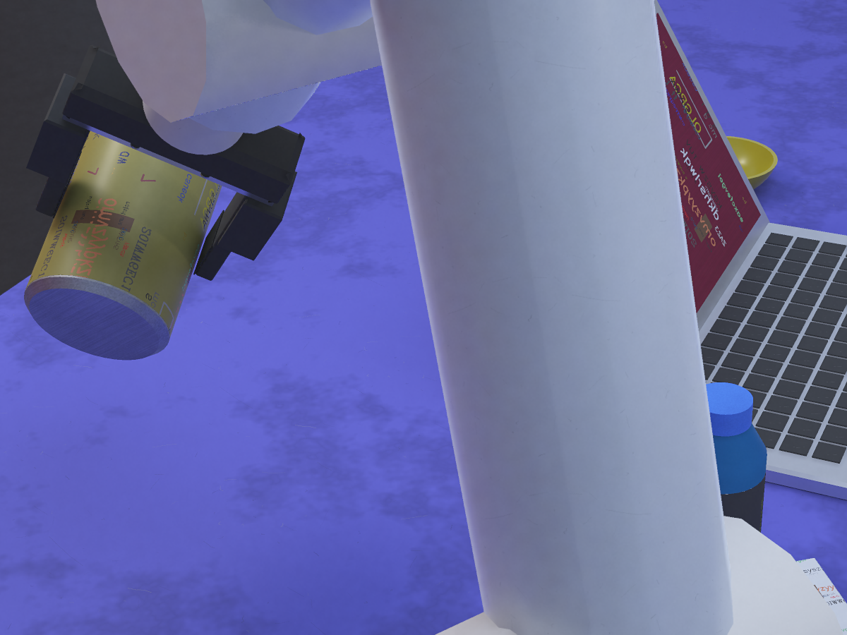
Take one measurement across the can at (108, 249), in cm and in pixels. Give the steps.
Physical span ≈ 7.2 cm
Edge pixels: (51, 226), (188, 282)
Span in the image = √((188 − 51)² + (282 − 226)²) = 148 px
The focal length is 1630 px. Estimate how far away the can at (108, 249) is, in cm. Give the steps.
Depth = focal length × physical span / span in the image = 1630 × 7.2 / 148 = 79.3 cm
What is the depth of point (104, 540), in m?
0.910
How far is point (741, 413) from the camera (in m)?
0.812
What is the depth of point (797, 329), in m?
1.054
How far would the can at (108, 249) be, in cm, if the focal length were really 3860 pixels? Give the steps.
Depth = focal length × physical span / span in the image = 3860 × 7.2 / 148 = 187.8 cm
